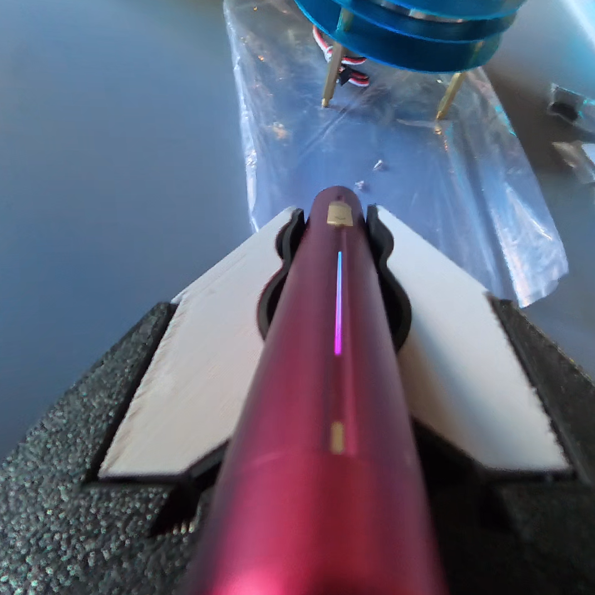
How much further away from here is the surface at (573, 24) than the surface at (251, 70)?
~86 mm

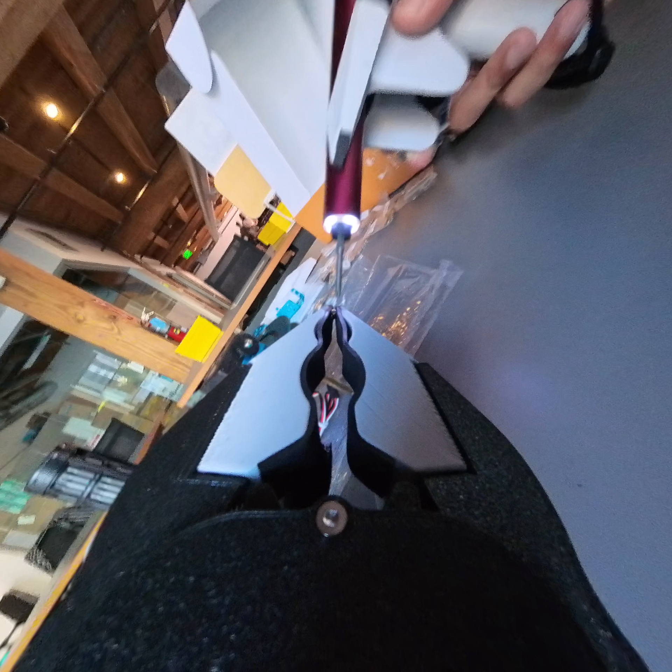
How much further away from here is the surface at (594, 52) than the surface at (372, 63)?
~31 mm

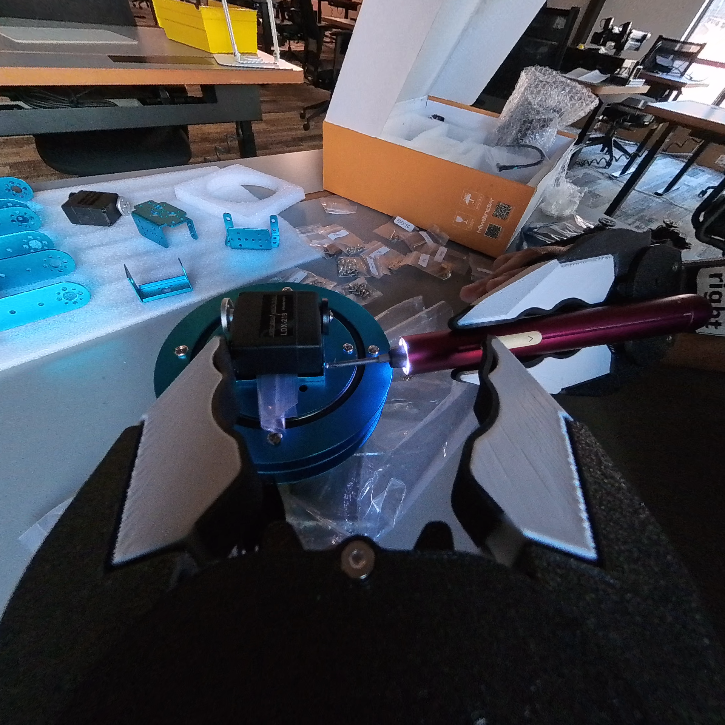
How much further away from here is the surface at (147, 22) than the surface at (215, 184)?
~3426 mm

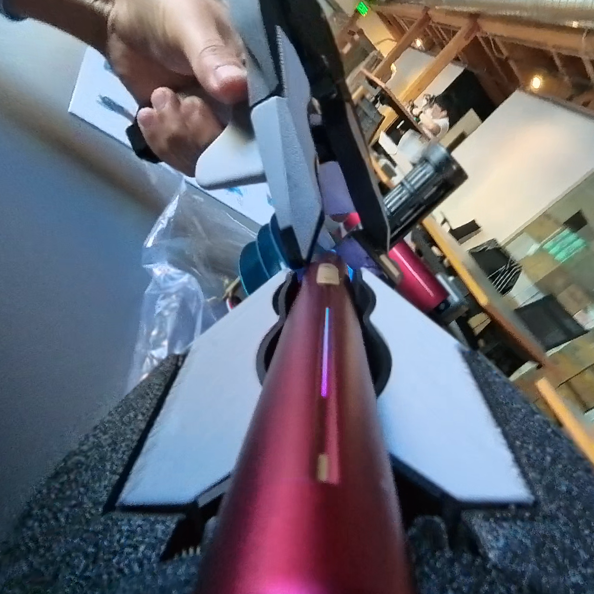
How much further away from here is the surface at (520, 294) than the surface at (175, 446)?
~4679 mm

